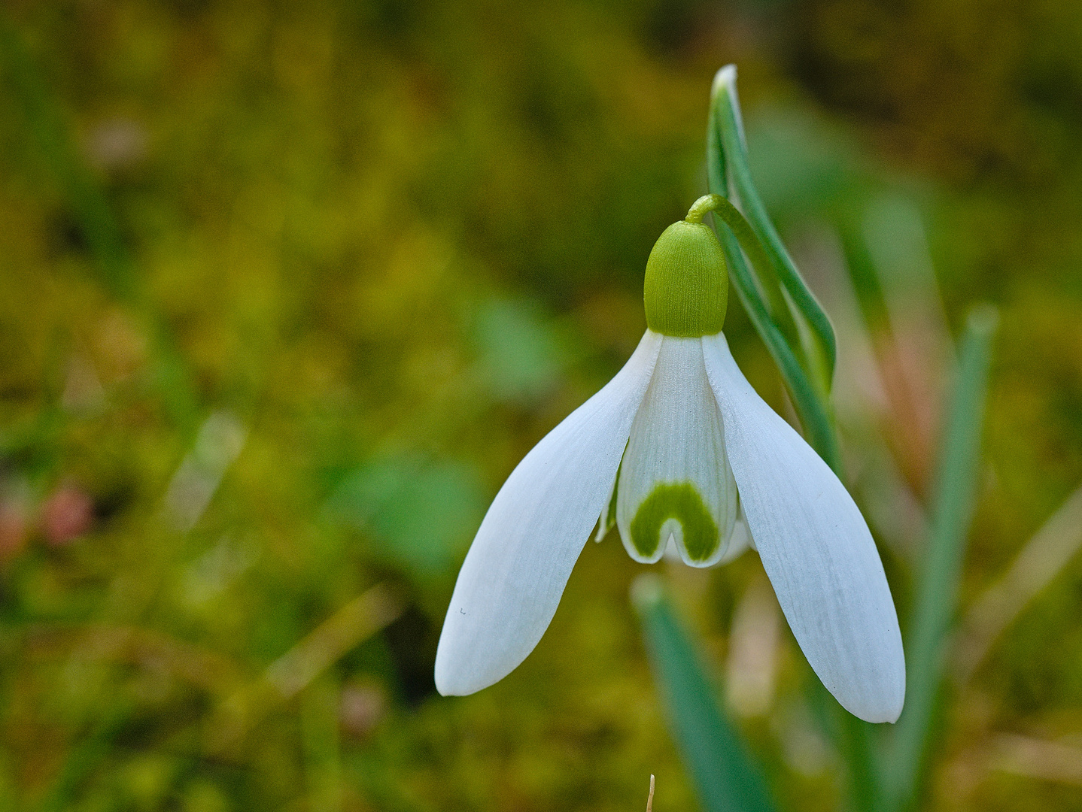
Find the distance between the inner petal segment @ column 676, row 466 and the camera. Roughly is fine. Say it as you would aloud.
Seven centimetres.
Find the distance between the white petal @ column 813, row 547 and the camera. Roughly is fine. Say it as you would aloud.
Seven centimetres.
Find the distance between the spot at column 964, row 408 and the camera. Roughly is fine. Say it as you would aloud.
Ten centimetres.
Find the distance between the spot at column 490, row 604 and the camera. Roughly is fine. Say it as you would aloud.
Seven centimetres.
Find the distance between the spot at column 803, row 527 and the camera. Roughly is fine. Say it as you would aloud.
Seven centimetres.
